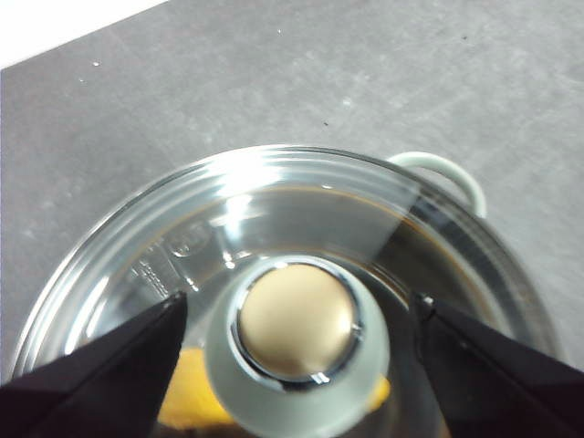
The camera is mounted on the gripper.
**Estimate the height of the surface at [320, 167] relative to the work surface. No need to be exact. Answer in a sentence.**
The surface at [320, 167] is 135 mm above the work surface.

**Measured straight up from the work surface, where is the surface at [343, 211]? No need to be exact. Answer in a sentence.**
Relative to the work surface, the height of the surface at [343, 211] is 114 mm.

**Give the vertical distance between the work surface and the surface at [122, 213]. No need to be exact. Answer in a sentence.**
Relative to the work surface, the height of the surface at [122, 213] is 139 mm.

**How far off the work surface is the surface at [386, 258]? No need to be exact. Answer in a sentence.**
Measured up from the work surface, the surface at [386, 258] is at 84 mm.

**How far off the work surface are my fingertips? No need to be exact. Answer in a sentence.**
The tool tip's height over the work surface is 200 mm.

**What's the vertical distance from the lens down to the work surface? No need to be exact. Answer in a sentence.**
The camera is 328 mm above the work surface.

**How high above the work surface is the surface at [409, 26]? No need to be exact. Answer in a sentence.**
The surface at [409, 26] is 0 mm above the work surface.

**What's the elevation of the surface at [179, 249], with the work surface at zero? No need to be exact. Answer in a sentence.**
Measured up from the work surface, the surface at [179, 249] is at 110 mm.

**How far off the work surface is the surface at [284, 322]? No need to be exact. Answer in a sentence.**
Measured up from the work surface, the surface at [284, 322] is at 190 mm.

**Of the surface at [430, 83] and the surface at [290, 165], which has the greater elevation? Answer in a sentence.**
Of the surface at [430, 83] and the surface at [290, 165], the surface at [290, 165] is higher.

